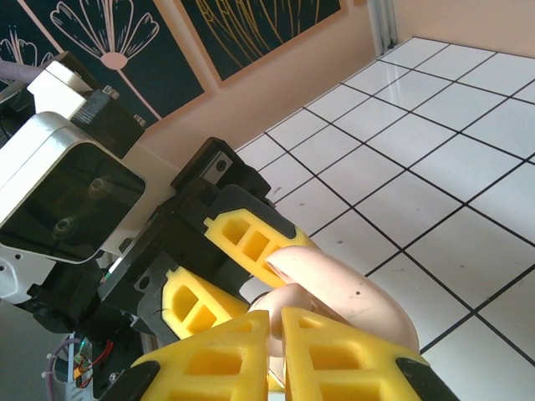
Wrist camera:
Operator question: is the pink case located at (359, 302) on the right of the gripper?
yes
